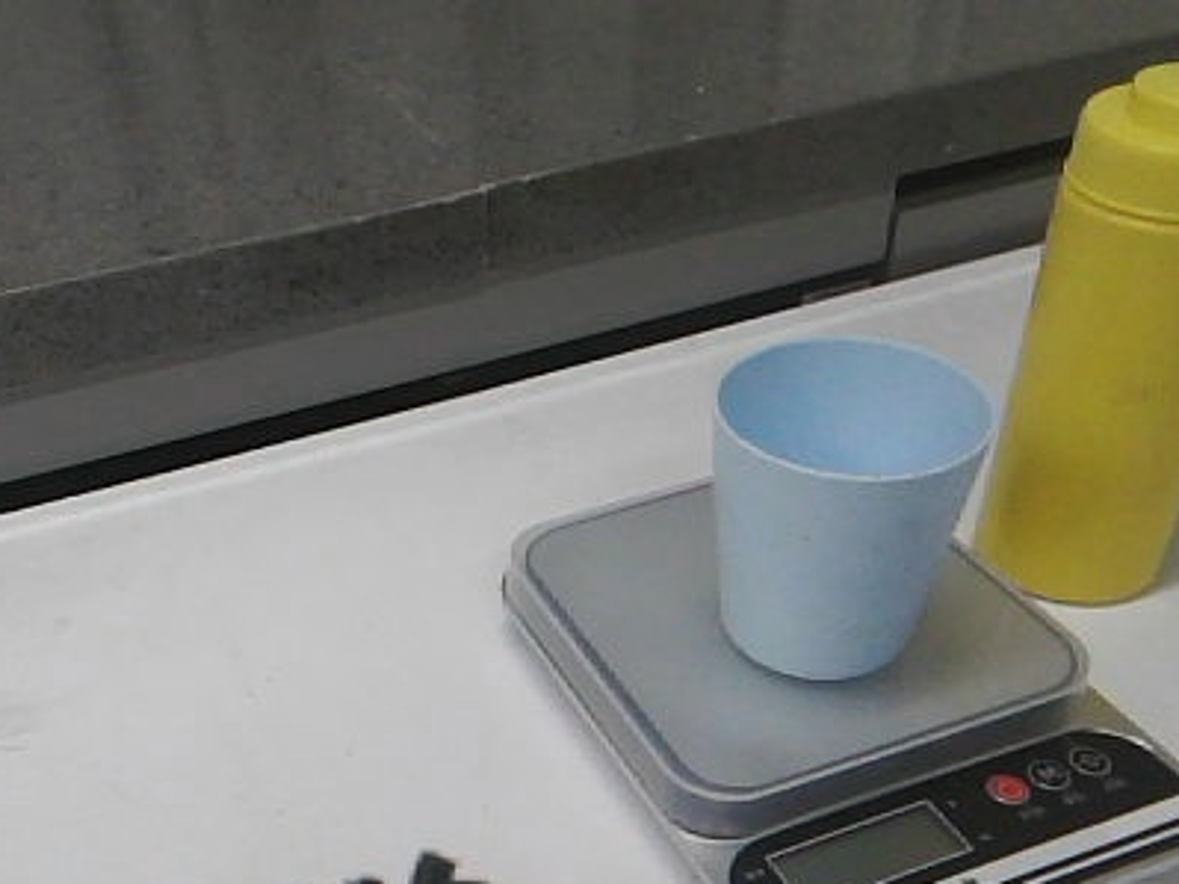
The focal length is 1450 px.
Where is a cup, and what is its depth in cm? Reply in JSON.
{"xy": [846, 501], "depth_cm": 38.7}
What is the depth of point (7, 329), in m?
0.560
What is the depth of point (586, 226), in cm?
62.7
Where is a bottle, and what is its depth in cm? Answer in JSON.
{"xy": [1139, 326], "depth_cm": 44.1}
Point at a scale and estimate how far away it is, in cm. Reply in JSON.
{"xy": [861, 714], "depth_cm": 43.5}
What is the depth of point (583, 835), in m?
0.454
